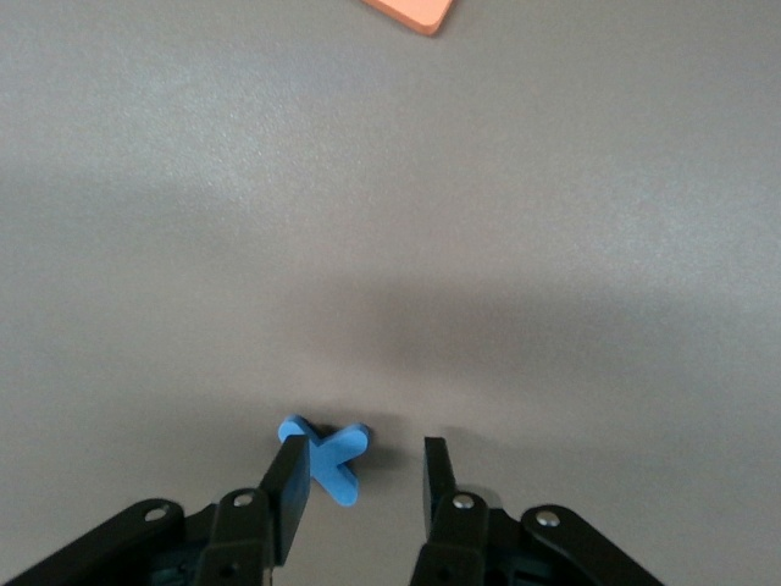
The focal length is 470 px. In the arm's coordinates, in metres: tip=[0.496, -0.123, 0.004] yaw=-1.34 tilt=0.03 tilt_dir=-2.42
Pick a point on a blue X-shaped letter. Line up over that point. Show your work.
Blue X-shaped letter: at (328, 458)
Going straight down, the gripper lands at: (366, 462)
Offset right in the image ≈ -0.012 m
Offset up in the image ≈ 0.005 m
Image right, in the arm's axes = (cos(yaw), sin(yaw)) = (cos(-1.34), sin(-1.34)) = (0.229, -0.973)
Image up, in the arm's axes = (-sin(yaw), cos(yaw)) = (0.973, 0.229)
Move = offset right * image right + offset up * image up = -0.012 * (0.229, -0.973) + 0.005 * (0.973, 0.229) = (0.002, 0.013) m
Target = tip + move = (0.496, -0.123) + (0.002, 0.013) = (0.498, -0.110) m
Distance to move = sqrt(0.002^2 + 0.013^2) = 0.013 m
Lined up before the move (within 0.02 m)? 0.013 < 0.02, so yes
